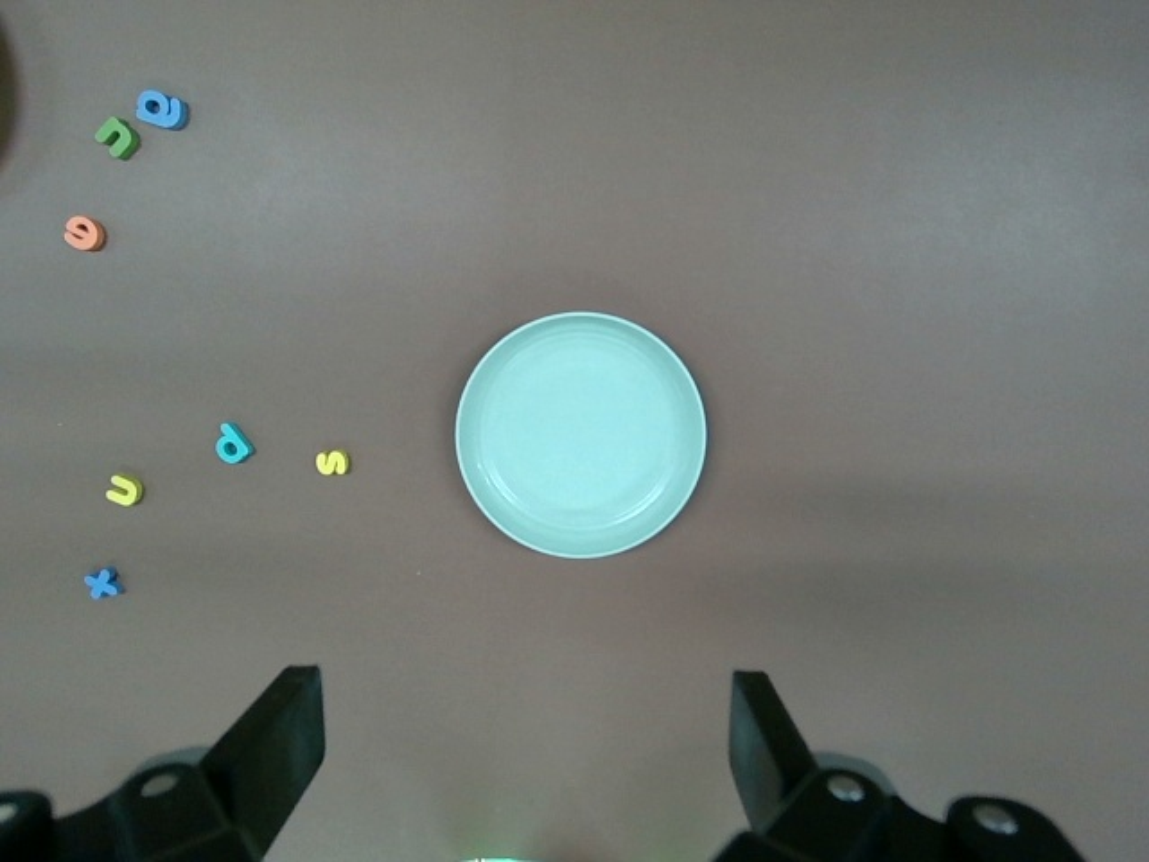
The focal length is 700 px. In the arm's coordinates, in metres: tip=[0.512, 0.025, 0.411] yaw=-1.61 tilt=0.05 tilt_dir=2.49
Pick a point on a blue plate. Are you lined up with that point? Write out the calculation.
Blue plate: at (580, 422)
Where the gripper would land: (576, 427)
Offset right in the image ≈ 0.004 m
Offset up in the image ≈ 0.003 m
Image right, in the arm's axes = (cos(yaw), sin(yaw)) = (cos(-1.61), sin(-1.61)) = (-0.039, -0.999)
Image up, in the arm's axes = (-sin(yaw), cos(yaw)) = (0.999, -0.039)
Move = offset right × image right + offset up × image up = 0.004 × (-0.039, -0.999) + 0.003 × (0.999, -0.039) = (0.003, -0.004) m
Target = tip + move = (0.512, 0.025) + (0.003, -0.004) = (0.515, 0.021) m
Length of the move = √(0.003² + (-0.004)²) = 0.005 m
Lined up (within 0.02 m)? 0.005 < 0.02, so yes
